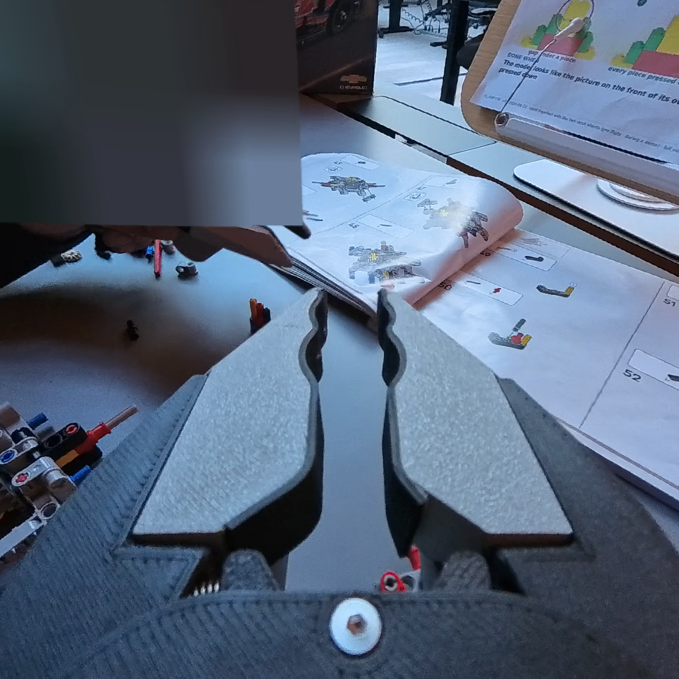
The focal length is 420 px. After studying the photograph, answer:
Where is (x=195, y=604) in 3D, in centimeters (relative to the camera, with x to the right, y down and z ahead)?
(-1.7, 3.2, 5.3)

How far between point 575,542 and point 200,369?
0.23 meters

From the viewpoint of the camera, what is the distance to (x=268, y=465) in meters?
0.07

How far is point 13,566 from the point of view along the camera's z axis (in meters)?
0.18

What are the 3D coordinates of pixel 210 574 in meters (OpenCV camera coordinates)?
(-0.018, 0.034, 0.062)

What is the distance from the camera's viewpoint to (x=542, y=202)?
1.411 ft

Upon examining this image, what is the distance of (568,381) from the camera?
0.25 metres

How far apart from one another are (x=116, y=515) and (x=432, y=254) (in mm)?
285

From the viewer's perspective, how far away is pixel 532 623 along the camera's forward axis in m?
0.05

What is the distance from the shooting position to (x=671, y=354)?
26.2 cm

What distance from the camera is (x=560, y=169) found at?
1.578ft

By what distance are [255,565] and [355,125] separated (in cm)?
63.4

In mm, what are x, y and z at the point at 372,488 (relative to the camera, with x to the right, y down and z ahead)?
(17, 71, 204)

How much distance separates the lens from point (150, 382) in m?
0.26

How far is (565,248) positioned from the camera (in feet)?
1.15

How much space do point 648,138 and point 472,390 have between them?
345 millimetres

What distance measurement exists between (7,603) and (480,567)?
63 millimetres
